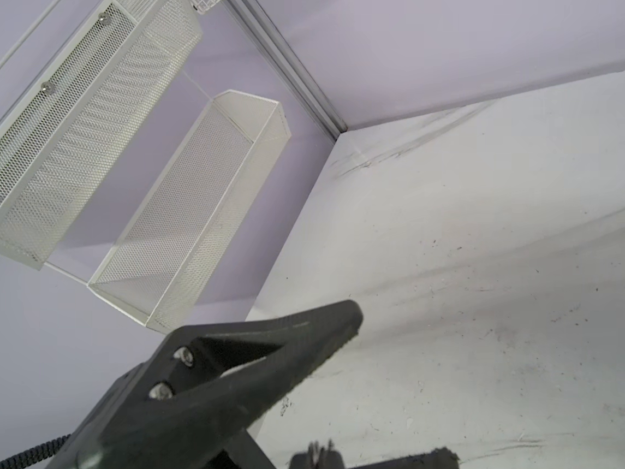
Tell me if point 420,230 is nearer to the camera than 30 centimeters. Nope
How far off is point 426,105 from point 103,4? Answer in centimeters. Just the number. 48.5
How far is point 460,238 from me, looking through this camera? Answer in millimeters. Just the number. 433
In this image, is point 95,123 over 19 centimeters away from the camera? Yep
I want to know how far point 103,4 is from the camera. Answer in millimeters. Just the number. 497
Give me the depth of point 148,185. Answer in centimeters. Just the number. 54.9
